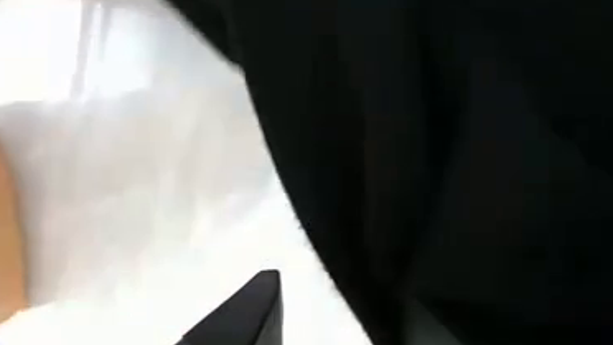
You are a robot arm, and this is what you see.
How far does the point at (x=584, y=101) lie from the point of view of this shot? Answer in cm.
8.7 centimetres.

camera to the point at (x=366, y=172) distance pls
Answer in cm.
10.3 centimetres.

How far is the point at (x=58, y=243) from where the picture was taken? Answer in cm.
17.9 centimetres.

